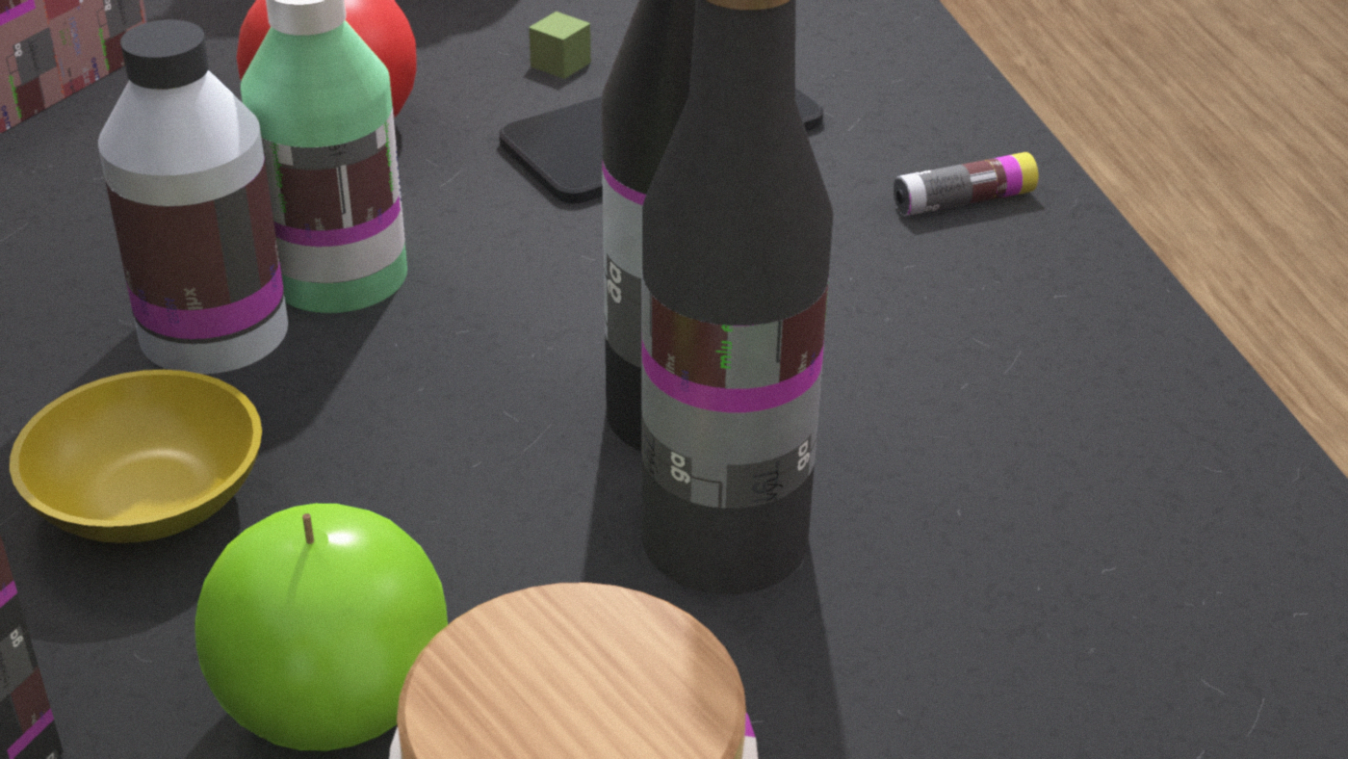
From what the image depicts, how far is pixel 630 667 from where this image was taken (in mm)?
436

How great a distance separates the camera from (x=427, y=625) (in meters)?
0.553

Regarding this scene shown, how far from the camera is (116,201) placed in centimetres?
69.0

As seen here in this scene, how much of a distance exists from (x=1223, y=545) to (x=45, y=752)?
406 mm

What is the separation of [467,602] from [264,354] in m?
0.169

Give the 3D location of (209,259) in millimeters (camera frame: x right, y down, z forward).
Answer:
(-178, -46, 697)

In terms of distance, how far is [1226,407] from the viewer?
71.8 cm

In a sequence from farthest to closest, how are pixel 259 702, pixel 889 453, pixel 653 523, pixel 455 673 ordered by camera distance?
pixel 889 453
pixel 653 523
pixel 259 702
pixel 455 673

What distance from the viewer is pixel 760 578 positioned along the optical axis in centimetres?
63.1

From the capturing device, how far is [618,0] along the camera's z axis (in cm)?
99.7

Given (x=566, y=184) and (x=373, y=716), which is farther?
(x=566, y=184)

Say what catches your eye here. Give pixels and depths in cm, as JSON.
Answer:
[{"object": "bottle", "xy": [327, 158], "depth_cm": 71.8}, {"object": "battery", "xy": [965, 184], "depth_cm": 82.2}]

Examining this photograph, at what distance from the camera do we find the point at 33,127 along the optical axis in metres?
0.881

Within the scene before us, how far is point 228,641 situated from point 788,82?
0.233 m

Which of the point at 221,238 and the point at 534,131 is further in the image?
the point at 534,131

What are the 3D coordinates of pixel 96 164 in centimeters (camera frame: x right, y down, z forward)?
(-27.1, -10.1, 85.5)

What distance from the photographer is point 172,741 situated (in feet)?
1.893

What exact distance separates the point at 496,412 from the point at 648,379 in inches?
5.07
